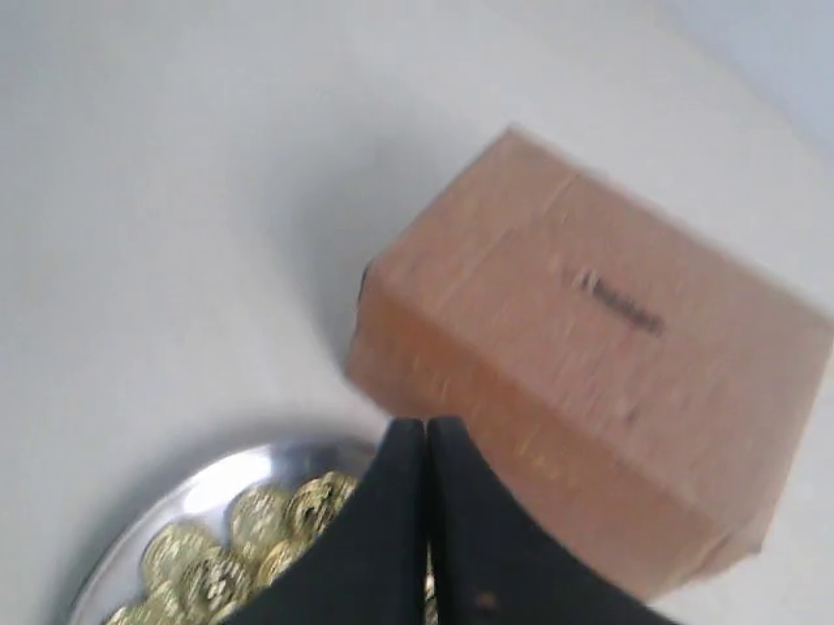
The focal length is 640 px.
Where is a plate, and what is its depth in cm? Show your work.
Position in the image: (288, 461)
Edge pixels: (188, 478), (224, 541)
Size in the image = √((224 - 188)² + (541 - 478)²) = 73 px
Physical size ≈ 3.6 cm
Distance from the camera = focal length × physical size / size in the image = 640 × 3.6 / 73 = 31.6 cm
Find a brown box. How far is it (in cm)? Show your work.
Position in the image: (630, 374)
Edge pixels: (395, 240), (781, 489)
Size in the image = √((781 - 395)² + (489 - 240)²) = 459 px
Physical size ≈ 19.1 cm
Distance from the camera = focal length × physical size / size in the image = 640 × 19.1 / 459 = 26.6 cm
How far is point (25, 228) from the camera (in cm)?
40.2
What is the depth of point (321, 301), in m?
0.402
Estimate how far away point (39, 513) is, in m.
0.313
